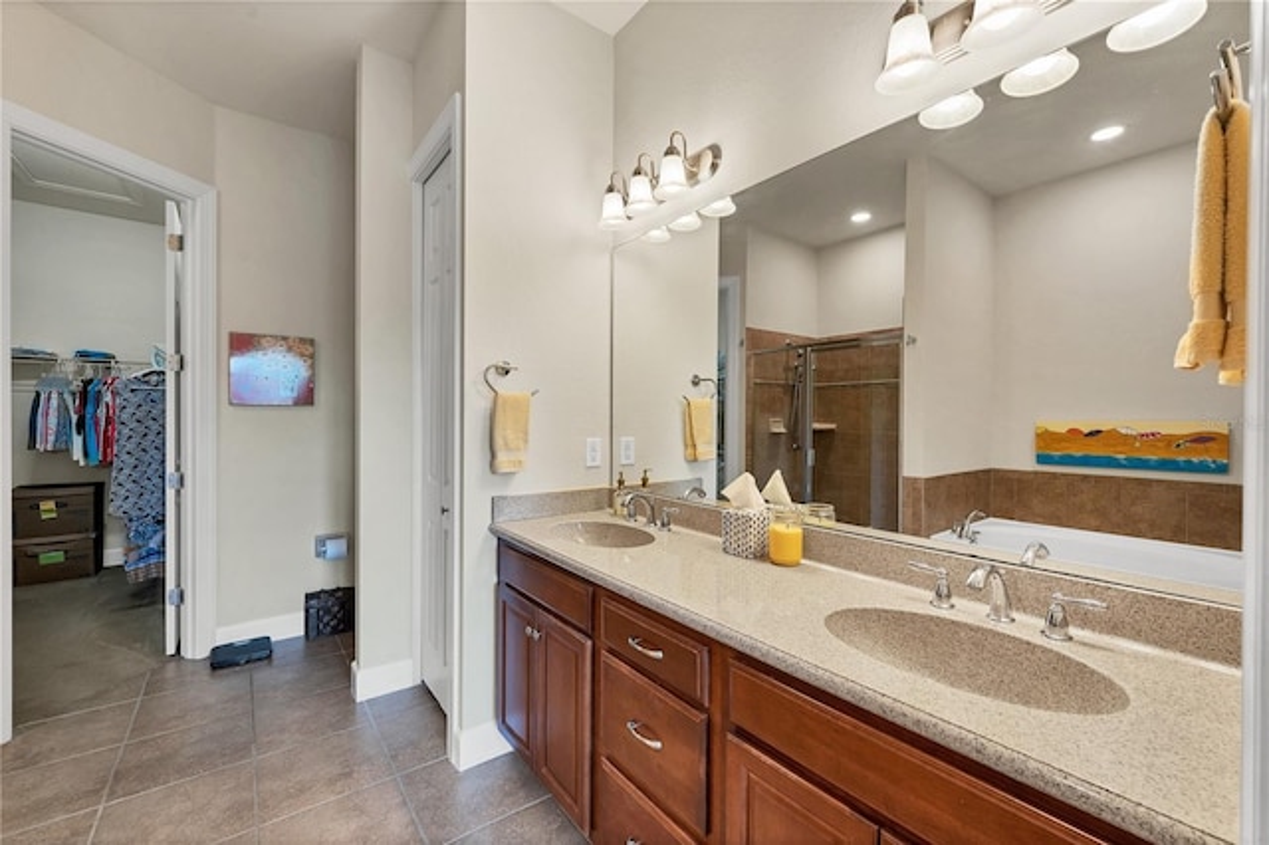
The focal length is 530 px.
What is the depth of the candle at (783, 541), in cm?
151.4
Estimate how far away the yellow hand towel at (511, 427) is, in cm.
200.7
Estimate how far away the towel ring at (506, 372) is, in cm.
203.9
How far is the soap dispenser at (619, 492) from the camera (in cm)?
225.6
